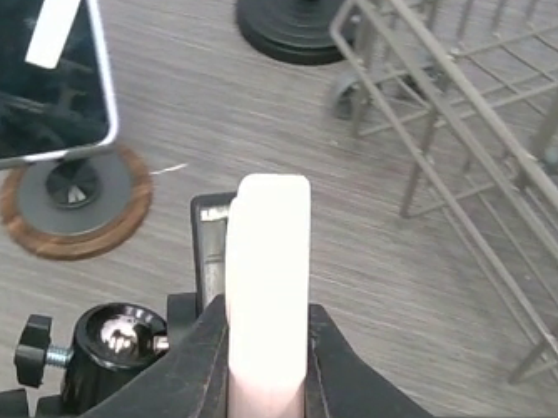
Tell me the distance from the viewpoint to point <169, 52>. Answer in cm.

Point <169, 52> sits about 49.3 centimeters away.

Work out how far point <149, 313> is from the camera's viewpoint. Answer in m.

Maybe 0.176 meters.

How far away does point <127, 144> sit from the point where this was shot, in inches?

Around 17.3 inches.

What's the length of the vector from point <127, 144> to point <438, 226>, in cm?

21.1 centimeters or so.

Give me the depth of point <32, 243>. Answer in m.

About 0.386 meters from the camera.

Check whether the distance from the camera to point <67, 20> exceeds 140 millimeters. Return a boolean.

True

